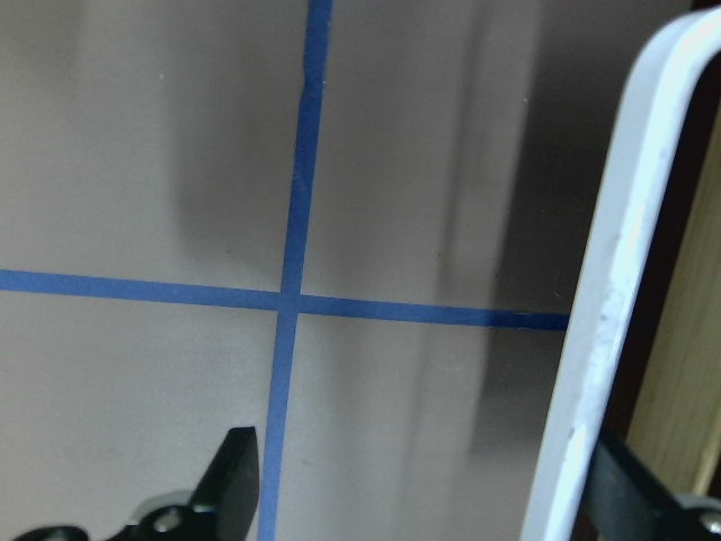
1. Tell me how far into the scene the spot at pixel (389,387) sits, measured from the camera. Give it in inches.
12in
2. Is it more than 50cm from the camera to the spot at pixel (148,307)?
no
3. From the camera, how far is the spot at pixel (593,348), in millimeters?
125mm
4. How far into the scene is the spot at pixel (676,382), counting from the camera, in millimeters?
172mm
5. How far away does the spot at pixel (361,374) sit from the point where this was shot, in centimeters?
30cm
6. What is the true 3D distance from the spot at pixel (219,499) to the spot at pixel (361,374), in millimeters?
200mm
